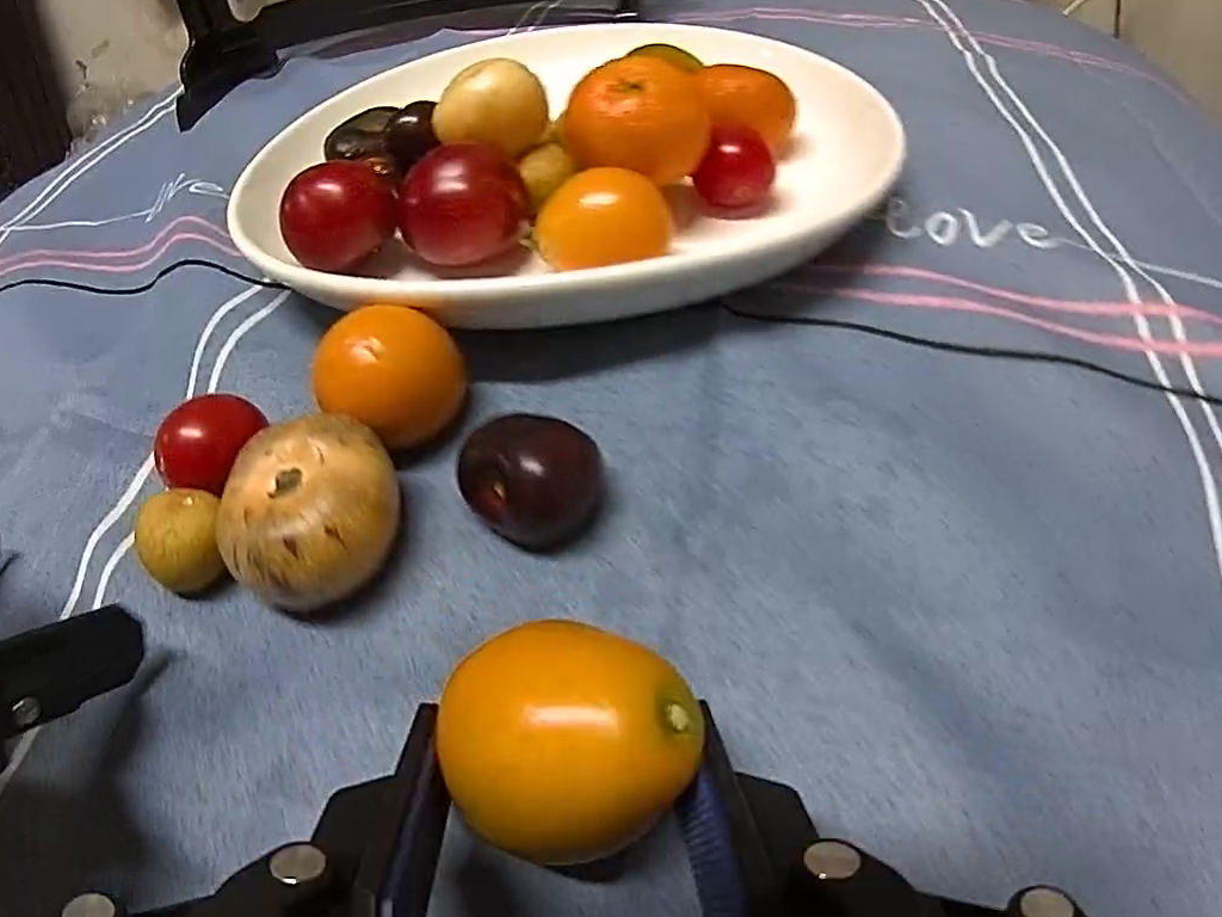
estimated width of the orange tomato-like fruit at (567, 737) ... 35 millimeters
the white plate vs the orange tomato-like fruit at (567, 737) nearer ... the orange tomato-like fruit
the smaller orange at (740, 96) camera distance ... 233 millimeters
the smaller orange at (740, 96)–the orange tomato-like fruit at (567, 737) distance ... 245 millimeters
